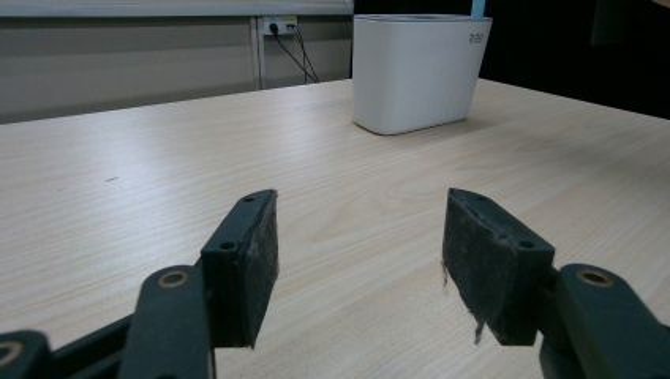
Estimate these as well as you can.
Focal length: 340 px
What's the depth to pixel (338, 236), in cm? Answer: I'd say 21.4 cm.
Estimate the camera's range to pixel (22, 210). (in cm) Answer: Looks like 22.7 cm.
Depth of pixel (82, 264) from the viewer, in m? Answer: About 0.185 m from the camera.
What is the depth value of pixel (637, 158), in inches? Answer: It's about 13.2 in away.
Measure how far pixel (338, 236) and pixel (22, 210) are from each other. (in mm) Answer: roughly 211 mm
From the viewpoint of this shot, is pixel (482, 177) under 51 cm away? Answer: yep
